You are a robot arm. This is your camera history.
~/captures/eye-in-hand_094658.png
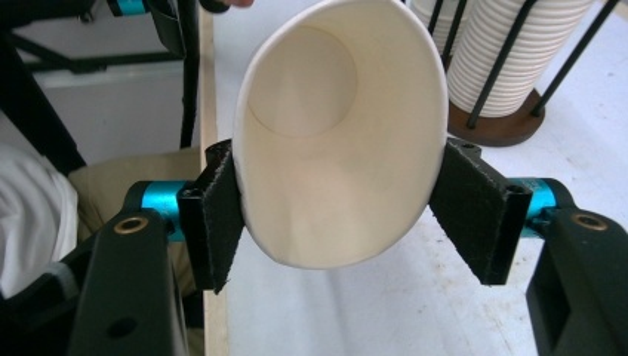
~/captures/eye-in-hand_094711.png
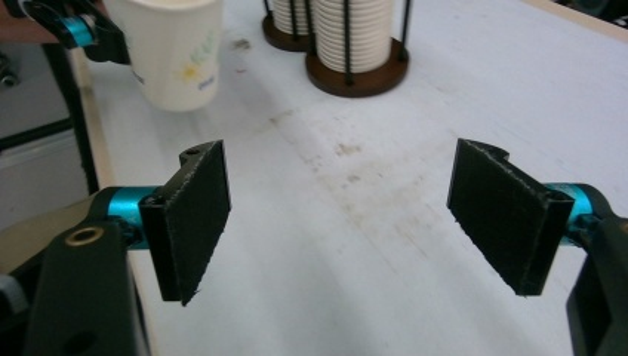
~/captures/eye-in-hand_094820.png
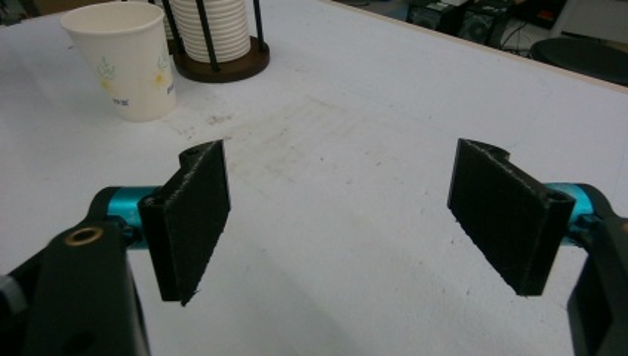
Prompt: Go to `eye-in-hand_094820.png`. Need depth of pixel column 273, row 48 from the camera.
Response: 402 mm.

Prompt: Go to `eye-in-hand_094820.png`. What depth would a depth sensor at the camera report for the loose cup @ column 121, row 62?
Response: 244 mm.

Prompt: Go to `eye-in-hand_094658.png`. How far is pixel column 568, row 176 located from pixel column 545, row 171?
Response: 17 mm.

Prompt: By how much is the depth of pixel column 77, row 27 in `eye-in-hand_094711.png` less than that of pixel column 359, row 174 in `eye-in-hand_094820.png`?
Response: 60 mm.

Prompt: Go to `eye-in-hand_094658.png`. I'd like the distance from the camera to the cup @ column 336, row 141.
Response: 149 mm.

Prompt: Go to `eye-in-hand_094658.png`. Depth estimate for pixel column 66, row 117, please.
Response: 1143 mm.

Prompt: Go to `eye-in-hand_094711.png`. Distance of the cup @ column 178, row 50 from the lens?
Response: 185 mm.

